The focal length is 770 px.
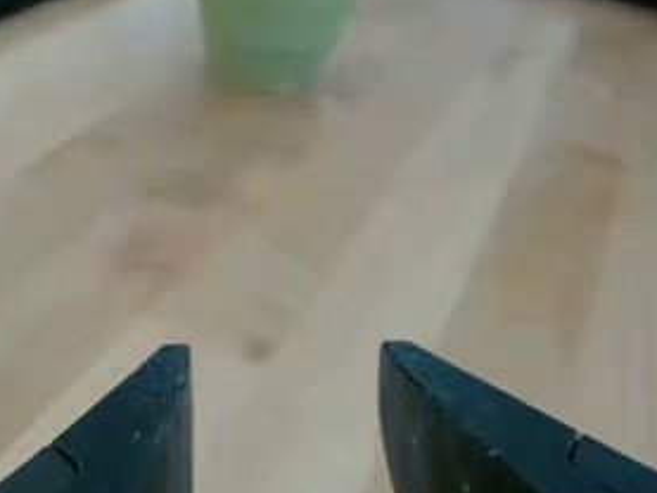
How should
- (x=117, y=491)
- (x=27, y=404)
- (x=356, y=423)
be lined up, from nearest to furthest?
(x=117, y=491), (x=27, y=404), (x=356, y=423)

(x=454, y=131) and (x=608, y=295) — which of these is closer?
(x=608, y=295)

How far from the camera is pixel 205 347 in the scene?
0.26m

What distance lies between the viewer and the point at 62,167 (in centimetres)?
32.4

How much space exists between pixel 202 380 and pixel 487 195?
7.31 inches

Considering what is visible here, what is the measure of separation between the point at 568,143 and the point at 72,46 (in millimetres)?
280

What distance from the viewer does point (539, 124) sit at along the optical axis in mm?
450

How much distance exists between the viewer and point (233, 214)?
12.69 inches

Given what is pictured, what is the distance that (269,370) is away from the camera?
0.26 m

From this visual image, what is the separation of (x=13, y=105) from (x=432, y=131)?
217mm

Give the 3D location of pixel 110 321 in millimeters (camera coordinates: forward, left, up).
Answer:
(258, 75, -26)

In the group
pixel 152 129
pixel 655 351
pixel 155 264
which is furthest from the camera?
pixel 152 129

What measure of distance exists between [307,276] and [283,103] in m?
0.15

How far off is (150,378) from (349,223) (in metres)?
0.25

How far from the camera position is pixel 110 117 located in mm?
369

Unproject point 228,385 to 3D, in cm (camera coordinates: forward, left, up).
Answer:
(24.6, 3.3, -4.5)

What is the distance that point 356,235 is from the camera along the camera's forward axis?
32.9 centimetres

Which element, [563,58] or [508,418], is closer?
[508,418]

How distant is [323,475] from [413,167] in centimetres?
19.5

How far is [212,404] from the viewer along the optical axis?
9.42 inches

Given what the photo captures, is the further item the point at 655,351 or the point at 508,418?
the point at 655,351

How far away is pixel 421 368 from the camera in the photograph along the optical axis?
0.10 m

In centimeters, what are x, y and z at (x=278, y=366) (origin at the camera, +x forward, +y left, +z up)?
(25.8, 1.7, -4.0)
